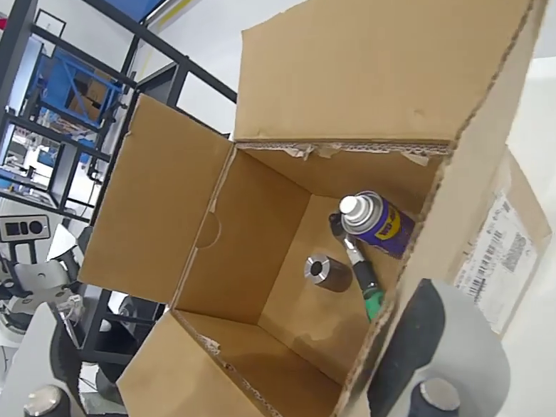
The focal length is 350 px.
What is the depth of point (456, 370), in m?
0.077
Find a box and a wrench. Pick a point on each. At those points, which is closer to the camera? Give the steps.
Box: pixel (371, 68), depth: about 26.5 cm
Wrench: pixel (326, 272), depth: about 39.2 cm
Depths: 26.5 < 39.2
Closer: box
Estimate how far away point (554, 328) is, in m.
0.272
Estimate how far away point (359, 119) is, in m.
0.276
